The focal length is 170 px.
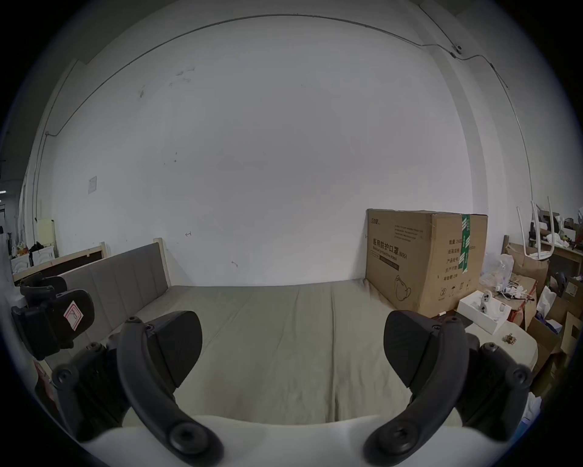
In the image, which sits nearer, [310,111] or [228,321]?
[228,321]

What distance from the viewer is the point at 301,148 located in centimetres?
103.0

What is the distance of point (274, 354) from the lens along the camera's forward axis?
1.741ft

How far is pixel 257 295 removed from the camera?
999mm

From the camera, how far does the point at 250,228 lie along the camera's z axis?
3.605 feet

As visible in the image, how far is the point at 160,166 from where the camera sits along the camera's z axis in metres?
0.994

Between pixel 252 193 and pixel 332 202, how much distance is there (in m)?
0.515

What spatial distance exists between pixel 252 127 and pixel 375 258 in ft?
3.873

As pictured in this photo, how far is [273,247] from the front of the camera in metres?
1.123

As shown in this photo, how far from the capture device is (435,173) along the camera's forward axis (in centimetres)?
105.6

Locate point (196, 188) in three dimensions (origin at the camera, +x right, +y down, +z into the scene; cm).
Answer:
(-64.6, -30.6, 104.3)

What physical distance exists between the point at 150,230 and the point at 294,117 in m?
1.353

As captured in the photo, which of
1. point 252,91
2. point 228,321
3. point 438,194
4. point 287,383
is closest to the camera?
point 287,383

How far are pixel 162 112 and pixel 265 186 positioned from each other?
3.743 ft

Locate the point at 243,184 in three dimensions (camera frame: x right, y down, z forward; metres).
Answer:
(-0.309, -0.319, 1.054)

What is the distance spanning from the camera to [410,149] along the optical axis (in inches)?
40.36

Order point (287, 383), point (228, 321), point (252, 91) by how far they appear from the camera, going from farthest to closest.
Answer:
1. point (252, 91)
2. point (228, 321)
3. point (287, 383)

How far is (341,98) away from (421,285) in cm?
127.1

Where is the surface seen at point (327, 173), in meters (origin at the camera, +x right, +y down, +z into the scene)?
(0.232, -0.391, 1.062)

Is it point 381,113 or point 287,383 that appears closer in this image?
point 287,383

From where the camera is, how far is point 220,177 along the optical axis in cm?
104.0

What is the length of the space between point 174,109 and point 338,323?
1.807 m
